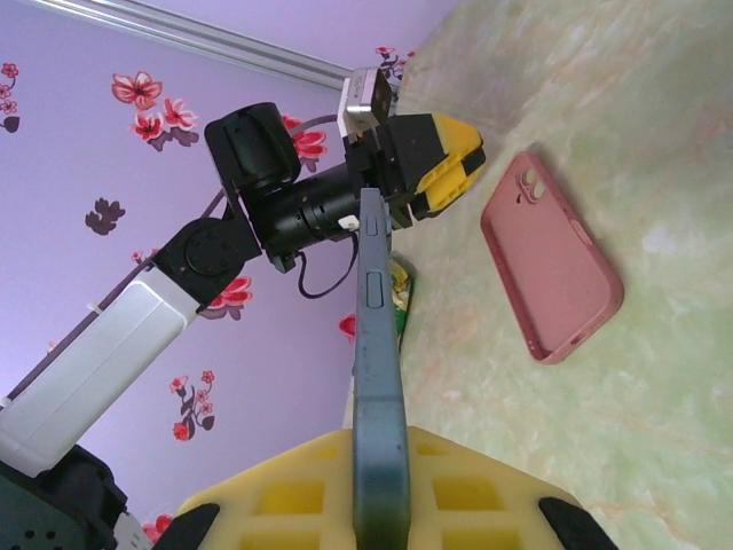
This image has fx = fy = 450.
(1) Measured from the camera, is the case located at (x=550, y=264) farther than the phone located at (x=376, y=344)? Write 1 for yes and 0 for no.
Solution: 1
